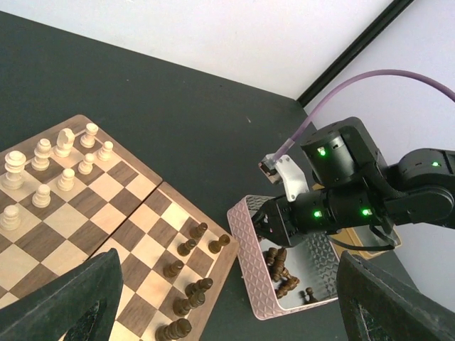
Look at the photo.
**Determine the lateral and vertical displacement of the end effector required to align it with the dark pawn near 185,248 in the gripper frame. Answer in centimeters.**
It's 5 cm to the left and 15 cm down in the gripper's frame.

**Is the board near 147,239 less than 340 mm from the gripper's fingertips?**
yep

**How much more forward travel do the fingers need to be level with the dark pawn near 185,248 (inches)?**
It's 7 in.

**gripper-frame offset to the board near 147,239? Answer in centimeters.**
Measured from the fingertips in the gripper frame, the board near 147,239 lies 10 cm to the left, 14 cm down and 19 cm forward.

